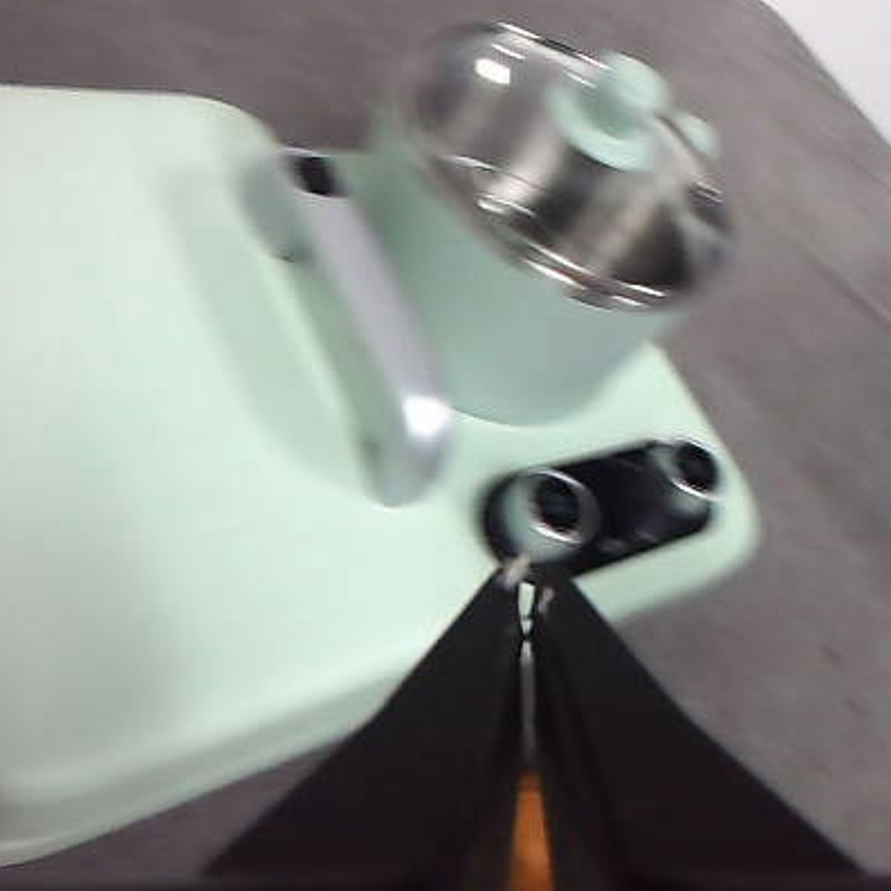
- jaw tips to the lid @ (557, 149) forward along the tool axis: 0.33 m.
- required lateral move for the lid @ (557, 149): Right.
